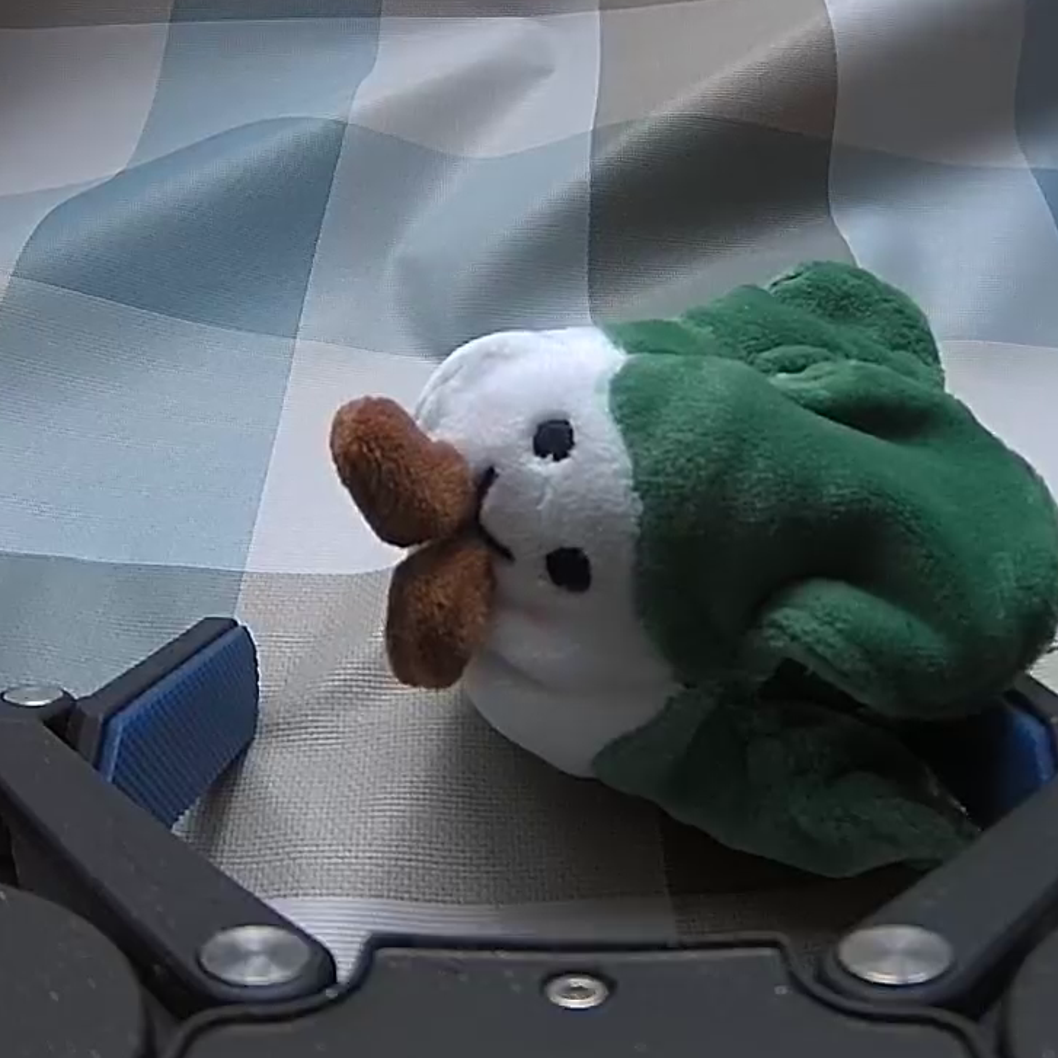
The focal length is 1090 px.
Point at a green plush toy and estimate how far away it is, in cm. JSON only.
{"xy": [719, 553], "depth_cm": 11.0}
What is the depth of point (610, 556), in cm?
11.2
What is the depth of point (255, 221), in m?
0.232
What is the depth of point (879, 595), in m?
0.109
